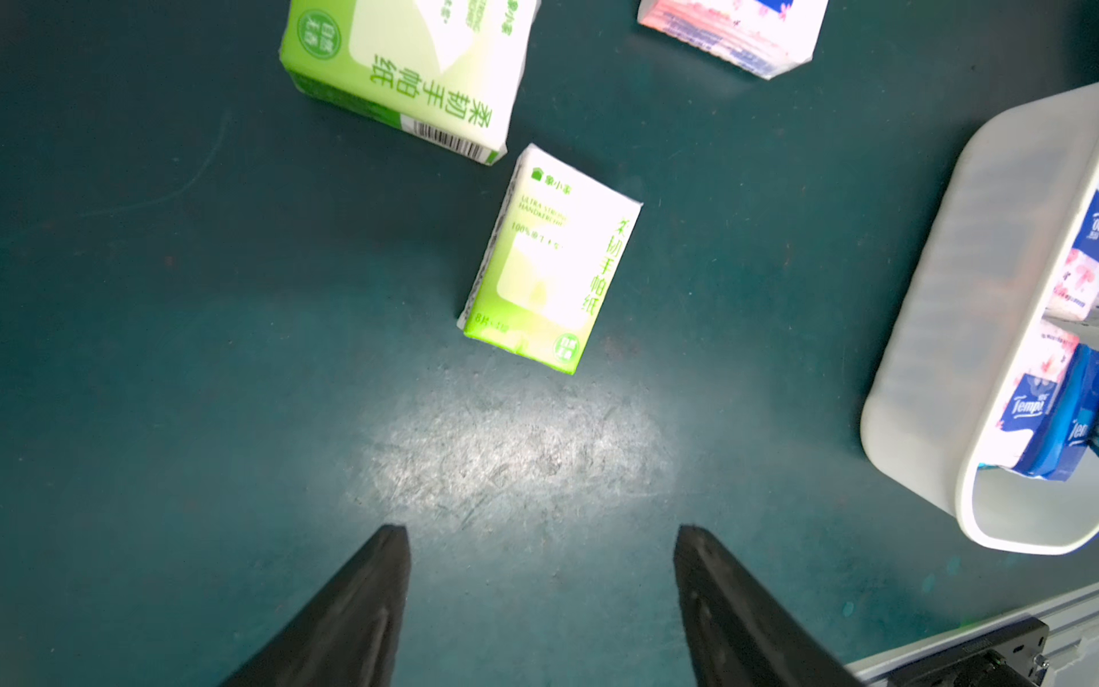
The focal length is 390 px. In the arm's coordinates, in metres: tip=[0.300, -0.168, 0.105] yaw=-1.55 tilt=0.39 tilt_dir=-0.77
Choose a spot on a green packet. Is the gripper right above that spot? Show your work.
Green packet: at (550, 261)
Going straight down, the gripper lands at: (490, 408)
Gap right in the image ≈ 0.021 m
Gap up in the image ≈ 0.065 m
Image right, in the arm's axes = (cos(yaw), sin(yaw)) = (cos(-1.55), sin(-1.55)) = (0.021, -1.000)
Image up, in the arm's axes = (-sin(yaw), cos(yaw)) = (1.000, 0.021)
Move = gap right × image right + gap up × image up = 0.021 × (0.021, -1.000) + 0.065 × (1.000, 0.021) = (0.065, -0.020) m
Goal = tip + move = (0.300, -0.168) + (0.065, -0.020) = (0.365, -0.188) m
Length of the move = √(0.065² + (-0.020)²) = 0.068 m
Lined up (within 0.02 m)? 0.068 ≥ 0.02, so no
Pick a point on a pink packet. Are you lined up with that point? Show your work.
Pink packet: at (731, 30)
Going straight down, the gripper lands at: (490, 408)
Gap right in the image ≈ 0.099 m
Gap up in the image ≈ 0.150 m
Image right, in the arm's axes = (cos(yaw), sin(yaw)) = (cos(-1.55), sin(-1.55)) = (0.021, -1.000)
Image up, in the arm's axes = (-sin(yaw), cos(yaw)) = (1.000, 0.021)
Move = gap right × image right + gap up × image up = 0.099 × (0.021, -1.000) + 0.150 × (1.000, 0.021) = (0.152, -0.096) m
Goal = tip + move = (0.300, -0.168) + (0.152, -0.096) = (0.452, -0.264) m
Length of the move = √(0.152² + (-0.096)²) = 0.180 m
Lined up (within 0.02 m)? 0.180 ≥ 0.02, so no
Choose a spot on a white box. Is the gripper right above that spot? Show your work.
White box: at (974, 310)
Going straight down, the gripper lands at: (490, 408)
Gap right in the image ≈ 0.245 m
Gap up in the image ≈ 0.039 m
Image right, in the arm's axes = (cos(yaw), sin(yaw)) = (cos(-1.55), sin(-1.55)) = (0.021, -1.000)
Image up, in the arm's axes = (-sin(yaw), cos(yaw)) = (1.000, 0.021)
Move = gap right × image right + gap up × image up = 0.245 × (0.021, -1.000) + 0.039 × (1.000, 0.021) = (0.044, -0.244) m
Goal = tip + move = (0.300, -0.168) + (0.044, -0.244) = (0.344, -0.412) m
Length of the move = √(0.044² + (-0.244)²) = 0.248 m
Lined up (within 0.02 m)? 0.248 ≥ 0.02, so no
